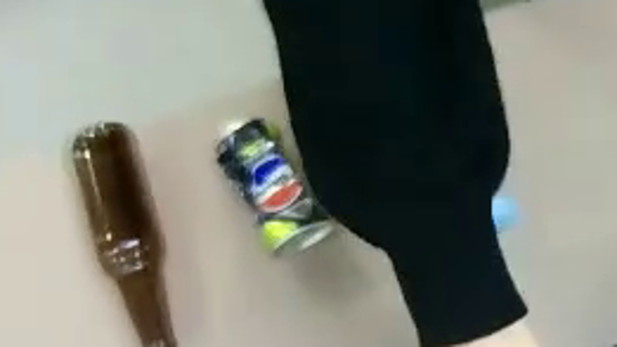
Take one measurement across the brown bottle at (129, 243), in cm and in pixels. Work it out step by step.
Real size: about 5.1 cm
Edge pixels: (99, 252), (163, 235)
Apparent size = sqrt((163 - 99)^2 + (252 - 235)^2) = 66 px
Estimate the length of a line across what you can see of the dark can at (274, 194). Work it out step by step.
Real size: about 11.4 cm
Edge pixels: (231, 122), (305, 246)
Apparent size = sqrt((305 - 231)^2 + (246 - 122)^2) = 144 px
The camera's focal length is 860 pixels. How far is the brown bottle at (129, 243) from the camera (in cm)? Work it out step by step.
Depth = focal length * real size / apparent size = 860 * 5.1 / 66 = 66.5 cm
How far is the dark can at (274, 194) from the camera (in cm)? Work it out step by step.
Depth = focal length * real size / apparent size = 860 * 11.4 / 144 = 68.1 cm
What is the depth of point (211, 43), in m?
1.74
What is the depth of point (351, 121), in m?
0.41
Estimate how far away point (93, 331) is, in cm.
64.3
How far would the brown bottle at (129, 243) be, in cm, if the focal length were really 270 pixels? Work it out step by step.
Depth = focal length * real size / apparent size = 270 * 5.1 / 66 = 20.9 cm
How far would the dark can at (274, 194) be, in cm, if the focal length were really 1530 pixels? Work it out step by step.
Depth = focal length * real size / apparent size = 1530 * 11.4 / 144 = 121.1 cm
